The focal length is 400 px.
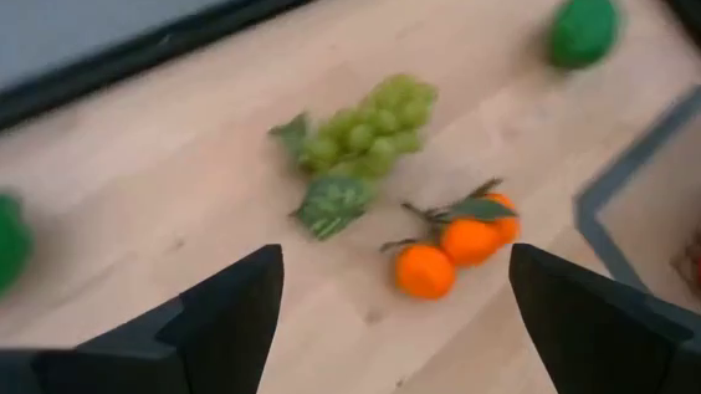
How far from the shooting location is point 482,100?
1.241 feet

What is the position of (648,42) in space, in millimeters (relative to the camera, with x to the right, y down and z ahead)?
(349, -181, 457)

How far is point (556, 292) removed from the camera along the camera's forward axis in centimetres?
8.3

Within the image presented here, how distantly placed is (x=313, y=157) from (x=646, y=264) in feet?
1.120

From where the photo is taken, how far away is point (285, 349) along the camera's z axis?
0.928 feet

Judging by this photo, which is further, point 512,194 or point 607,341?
point 512,194

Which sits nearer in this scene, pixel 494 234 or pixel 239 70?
pixel 494 234

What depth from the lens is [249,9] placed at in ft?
1.052

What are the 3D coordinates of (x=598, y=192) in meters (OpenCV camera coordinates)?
(0.244, -0.005, 0.388)

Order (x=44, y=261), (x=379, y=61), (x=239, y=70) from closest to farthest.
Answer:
(x=44, y=261)
(x=239, y=70)
(x=379, y=61)

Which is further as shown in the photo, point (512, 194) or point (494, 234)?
point (512, 194)

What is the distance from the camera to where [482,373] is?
1.034 ft

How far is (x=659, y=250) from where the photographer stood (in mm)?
390

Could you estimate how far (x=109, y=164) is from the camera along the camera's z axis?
11.12 inches

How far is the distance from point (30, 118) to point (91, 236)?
0.300 ft

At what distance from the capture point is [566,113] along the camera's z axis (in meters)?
0.400

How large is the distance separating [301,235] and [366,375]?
0.113 meters

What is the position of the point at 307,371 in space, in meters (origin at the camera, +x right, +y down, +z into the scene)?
(-0.030, 0.122, 0.283)

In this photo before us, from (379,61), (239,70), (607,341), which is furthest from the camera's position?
(379,61)

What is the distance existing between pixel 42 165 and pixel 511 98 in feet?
1.276

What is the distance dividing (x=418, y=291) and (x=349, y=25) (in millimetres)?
237

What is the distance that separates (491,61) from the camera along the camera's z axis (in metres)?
0.392

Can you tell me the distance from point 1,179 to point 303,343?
0.227m
